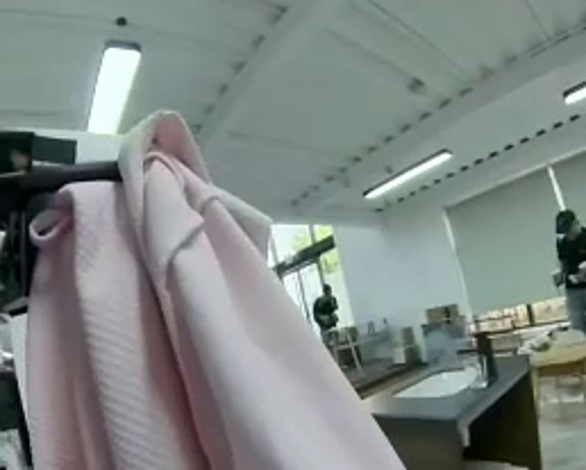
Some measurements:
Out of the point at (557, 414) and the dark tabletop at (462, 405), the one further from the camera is the point at (557, 414).
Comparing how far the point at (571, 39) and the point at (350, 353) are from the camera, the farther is the point at (350, 353).
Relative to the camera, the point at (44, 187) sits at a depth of 0.20 metres.
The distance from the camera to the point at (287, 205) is 5.02 metres.
